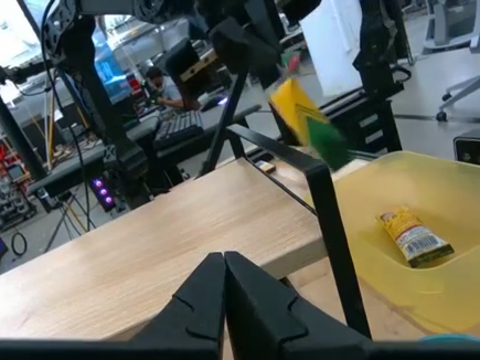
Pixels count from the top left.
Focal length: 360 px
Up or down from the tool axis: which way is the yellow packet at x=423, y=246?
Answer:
It's down in the gripper's frame.
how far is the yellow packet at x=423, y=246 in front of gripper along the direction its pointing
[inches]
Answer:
7.9 inches more.
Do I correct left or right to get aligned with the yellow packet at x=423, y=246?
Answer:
Hmm, right.
